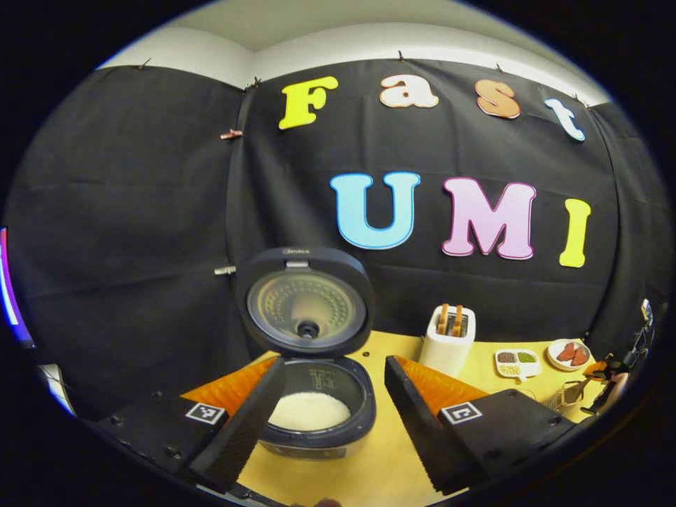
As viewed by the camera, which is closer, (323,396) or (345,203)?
(323,396)

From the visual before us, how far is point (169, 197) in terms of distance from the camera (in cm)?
66.0

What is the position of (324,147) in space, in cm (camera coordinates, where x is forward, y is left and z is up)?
(82.5, 5.2, 49.1)

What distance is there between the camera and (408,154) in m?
0.724

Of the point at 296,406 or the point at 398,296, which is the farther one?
the point at 398,296

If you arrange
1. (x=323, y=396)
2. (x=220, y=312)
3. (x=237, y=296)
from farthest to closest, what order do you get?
(x=220, y=312)
(x=323, y=396)
(x=237, y=296)

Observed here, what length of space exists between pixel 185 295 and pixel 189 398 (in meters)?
0.868

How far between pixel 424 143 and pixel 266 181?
26.35 inches

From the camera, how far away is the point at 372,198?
78.8 centimetres

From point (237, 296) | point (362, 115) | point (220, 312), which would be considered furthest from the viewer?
point (220, 312)

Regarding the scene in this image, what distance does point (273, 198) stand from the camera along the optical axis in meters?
0.901

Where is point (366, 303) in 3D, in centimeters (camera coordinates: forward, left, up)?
(35.4, -4.6, -9.2)

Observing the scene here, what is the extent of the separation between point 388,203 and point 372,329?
544 millimetres

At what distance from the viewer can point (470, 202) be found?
665mm

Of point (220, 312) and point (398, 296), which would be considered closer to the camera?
point (398, 296)

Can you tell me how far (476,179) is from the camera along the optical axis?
644 millimetres

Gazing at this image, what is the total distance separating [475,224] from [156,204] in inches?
45.09

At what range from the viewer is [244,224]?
961mm

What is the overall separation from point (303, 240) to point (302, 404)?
66.8 centimetres

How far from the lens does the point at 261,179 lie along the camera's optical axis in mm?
907

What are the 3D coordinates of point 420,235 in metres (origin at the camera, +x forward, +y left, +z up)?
(0.746, -0.286, 0.072)

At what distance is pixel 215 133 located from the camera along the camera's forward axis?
80.9 cm

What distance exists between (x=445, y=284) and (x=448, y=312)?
199 mm
